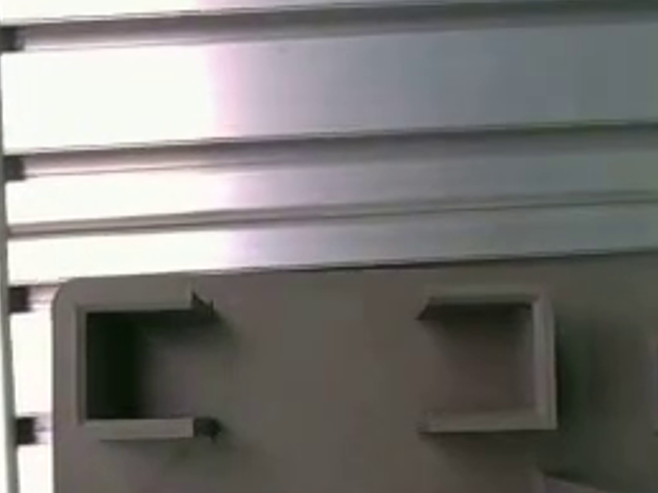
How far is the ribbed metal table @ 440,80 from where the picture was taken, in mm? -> 317 mm
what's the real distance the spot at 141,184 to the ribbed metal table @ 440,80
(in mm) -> 97 mm
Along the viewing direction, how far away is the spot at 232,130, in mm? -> 316 mm
